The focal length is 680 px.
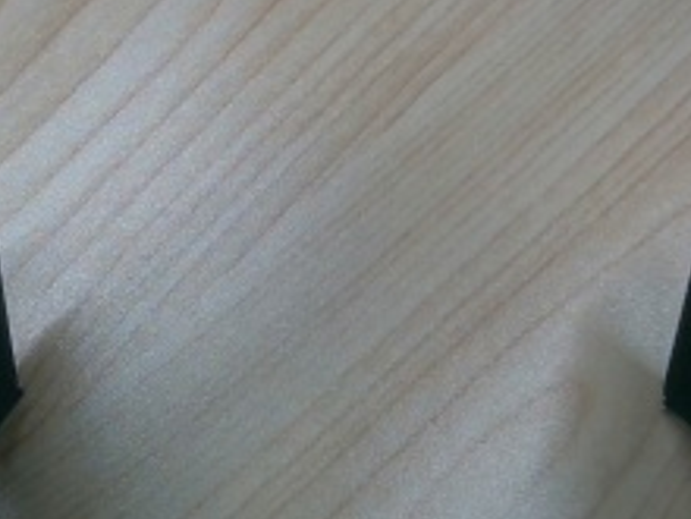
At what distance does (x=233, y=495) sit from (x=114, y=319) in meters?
0.031

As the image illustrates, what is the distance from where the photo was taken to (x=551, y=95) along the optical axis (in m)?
0.121

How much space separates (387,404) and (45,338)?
0.050 meters

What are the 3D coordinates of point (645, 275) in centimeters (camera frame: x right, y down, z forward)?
(4.5, 0.2, 10.8)

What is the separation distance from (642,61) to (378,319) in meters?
0.069

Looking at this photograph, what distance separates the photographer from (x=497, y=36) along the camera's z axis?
0.125m

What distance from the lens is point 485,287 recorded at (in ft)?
0.345

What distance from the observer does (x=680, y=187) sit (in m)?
0.115

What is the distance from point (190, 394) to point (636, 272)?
7.0cm

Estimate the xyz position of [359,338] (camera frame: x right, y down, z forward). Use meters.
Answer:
(0.002, 0.011, 0.100)

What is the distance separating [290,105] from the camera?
11.6 cm

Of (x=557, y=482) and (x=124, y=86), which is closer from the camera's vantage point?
(x=557, y=482)

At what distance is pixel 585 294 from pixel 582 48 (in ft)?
0.155

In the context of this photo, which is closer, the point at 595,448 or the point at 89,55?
the point at 595,448

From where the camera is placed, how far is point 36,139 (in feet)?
0.359

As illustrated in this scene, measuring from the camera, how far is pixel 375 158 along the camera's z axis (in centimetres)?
11.3

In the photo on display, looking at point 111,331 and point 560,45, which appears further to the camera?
point 560,45

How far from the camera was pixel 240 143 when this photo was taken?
0.112 m

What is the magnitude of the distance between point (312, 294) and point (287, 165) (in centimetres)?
2.3

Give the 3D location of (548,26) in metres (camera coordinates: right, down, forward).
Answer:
(0.036, -0.042, 0.127)

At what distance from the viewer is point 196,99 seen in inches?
4.52
